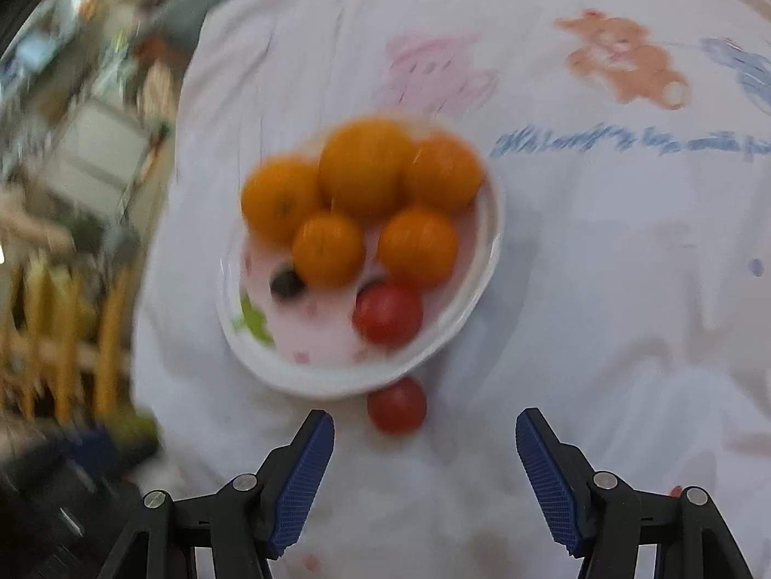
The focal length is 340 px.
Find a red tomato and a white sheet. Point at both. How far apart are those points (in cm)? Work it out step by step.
Red tomato: at (397, 408), depth ≈ 16.4 cm
White sheet: at (679, 299), depth ≈ 13.9 cm
Difference in the image plane ≈ 15.6 cm
Depth difference = 16.4 − 13.9 = 2.5 cm
Total distance = √(difference in the image plane² + depth difference²) = √(15.6² + 2.5²) = 15.8 cm
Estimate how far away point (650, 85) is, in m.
0.16
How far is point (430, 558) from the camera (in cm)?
14.4
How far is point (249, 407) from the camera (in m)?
0.20
